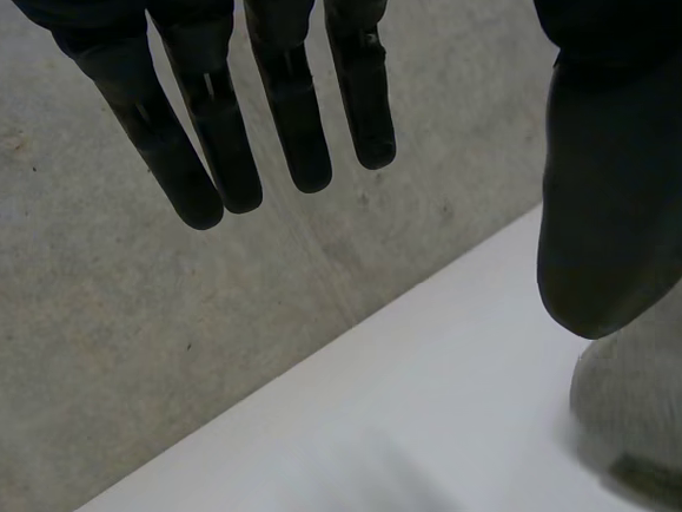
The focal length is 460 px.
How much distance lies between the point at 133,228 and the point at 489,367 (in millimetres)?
451

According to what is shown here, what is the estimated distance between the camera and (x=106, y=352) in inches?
22.76

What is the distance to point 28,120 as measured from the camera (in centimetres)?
54.7

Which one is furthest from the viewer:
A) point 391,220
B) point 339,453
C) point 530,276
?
point 391,220

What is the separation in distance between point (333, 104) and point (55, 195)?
1.220 feet

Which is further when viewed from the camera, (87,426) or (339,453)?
(87,426)

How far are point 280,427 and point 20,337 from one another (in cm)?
32.9

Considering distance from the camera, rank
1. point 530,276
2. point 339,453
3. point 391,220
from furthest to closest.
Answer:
point 391,220 → point 530,276 → point 339,453

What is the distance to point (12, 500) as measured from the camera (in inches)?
21.72

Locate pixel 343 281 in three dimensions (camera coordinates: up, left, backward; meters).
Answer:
(-0.037, -0.004, -0.674)

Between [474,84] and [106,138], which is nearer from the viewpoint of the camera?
[106,138]

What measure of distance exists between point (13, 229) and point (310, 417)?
15.99 inches

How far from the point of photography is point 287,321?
2.131ft

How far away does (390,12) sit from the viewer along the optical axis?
685 millimetres

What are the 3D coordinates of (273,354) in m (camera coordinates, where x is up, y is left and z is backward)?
(-0.137, 0.093, -0.644)

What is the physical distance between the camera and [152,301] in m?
0.59

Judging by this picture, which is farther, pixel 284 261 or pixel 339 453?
pixel 284 261

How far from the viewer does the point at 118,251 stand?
580 mm

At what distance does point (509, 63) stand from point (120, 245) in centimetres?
65.1

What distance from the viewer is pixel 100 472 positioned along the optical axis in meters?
0.58

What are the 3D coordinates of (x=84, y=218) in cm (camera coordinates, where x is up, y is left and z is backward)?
(4.5, 31.1, -56.7)

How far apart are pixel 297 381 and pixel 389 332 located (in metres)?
0.13

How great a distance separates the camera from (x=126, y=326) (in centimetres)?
58.4
